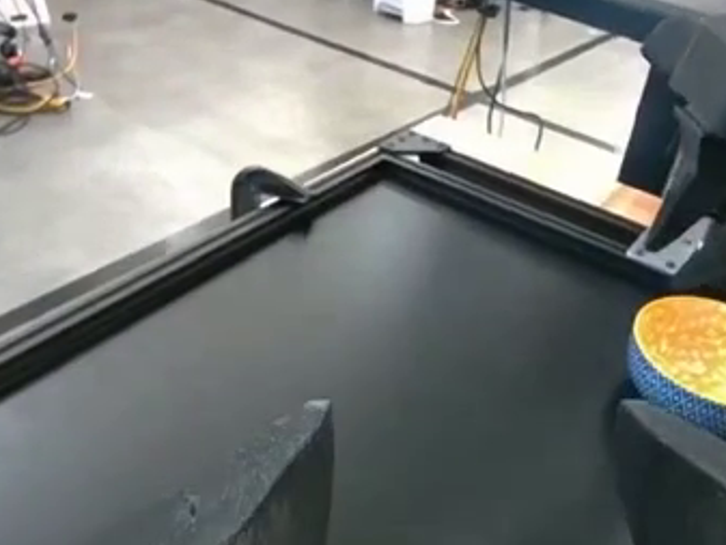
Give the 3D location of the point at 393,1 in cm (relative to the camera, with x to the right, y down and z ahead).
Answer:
(19.2, -164.4, 430.8)

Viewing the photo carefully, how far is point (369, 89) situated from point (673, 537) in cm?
337.9

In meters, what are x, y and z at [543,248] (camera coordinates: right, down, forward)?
(0.177, -0.023, 0.670)

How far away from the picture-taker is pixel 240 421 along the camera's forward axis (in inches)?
18.61

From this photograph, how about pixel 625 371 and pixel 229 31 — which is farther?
pixel 229 31

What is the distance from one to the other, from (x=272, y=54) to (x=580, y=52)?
1.713m

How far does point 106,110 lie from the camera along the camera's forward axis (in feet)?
9.623

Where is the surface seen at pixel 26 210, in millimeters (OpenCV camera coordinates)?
(-1058, -195, 2291)

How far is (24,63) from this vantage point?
312.3 cm

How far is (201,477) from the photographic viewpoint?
435mm

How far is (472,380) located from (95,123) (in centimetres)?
265.8

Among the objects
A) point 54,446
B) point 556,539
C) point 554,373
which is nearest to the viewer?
point 556,539

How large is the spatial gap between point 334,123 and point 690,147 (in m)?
2.729

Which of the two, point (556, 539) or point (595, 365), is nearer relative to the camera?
point (556, 539)

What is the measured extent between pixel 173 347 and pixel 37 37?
10.959 feet

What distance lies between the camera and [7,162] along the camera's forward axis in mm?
2527

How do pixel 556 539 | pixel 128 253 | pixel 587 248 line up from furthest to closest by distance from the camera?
pixel 128 253, pixel 587 248, pixel 556 539

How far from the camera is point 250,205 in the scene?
70.1cm

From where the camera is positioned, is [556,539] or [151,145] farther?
[151,145]

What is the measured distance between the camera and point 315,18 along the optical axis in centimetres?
415.3

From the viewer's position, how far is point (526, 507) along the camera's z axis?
42.6cm

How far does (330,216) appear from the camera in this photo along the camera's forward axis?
27.39 inches

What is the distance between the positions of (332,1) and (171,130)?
2.063 metres
